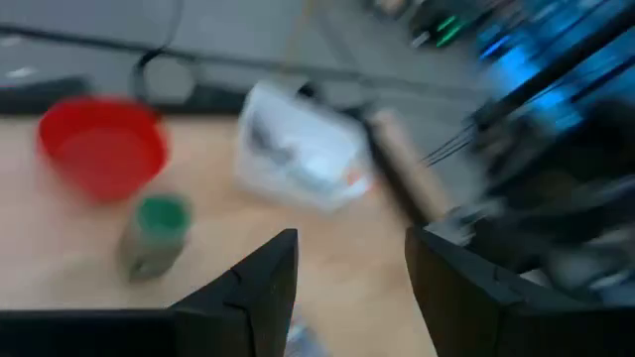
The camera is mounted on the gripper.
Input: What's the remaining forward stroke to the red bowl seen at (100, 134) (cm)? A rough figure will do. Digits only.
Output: 27
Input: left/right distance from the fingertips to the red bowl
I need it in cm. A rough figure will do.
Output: 27 left
